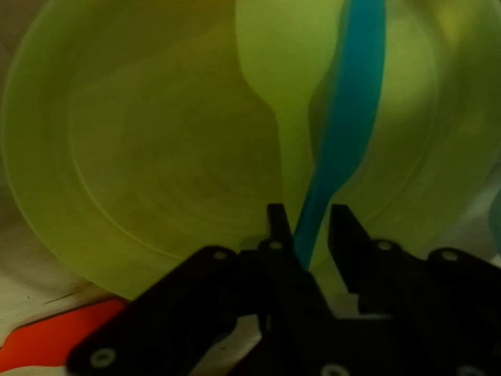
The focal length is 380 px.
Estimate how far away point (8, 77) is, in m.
0.123
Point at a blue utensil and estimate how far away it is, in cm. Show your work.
Location: (354, 105)
Edge pixels: (323, 130), (369, 139)
Size in the image = sqrt((369 - 323)^2 + (139 - 130)^2) = 47 px
Real size ≈ 1.8 cm
Distance from the camera = focal length * real size / size in the image = 380 * 1.8 / 47 = 14.6 cm
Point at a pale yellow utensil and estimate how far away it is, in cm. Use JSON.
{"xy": [286, 57], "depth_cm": 13.3}
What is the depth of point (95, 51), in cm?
12.7
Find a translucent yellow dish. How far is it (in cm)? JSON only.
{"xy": [150, 172], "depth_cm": 16.4}
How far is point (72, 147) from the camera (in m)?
0.150
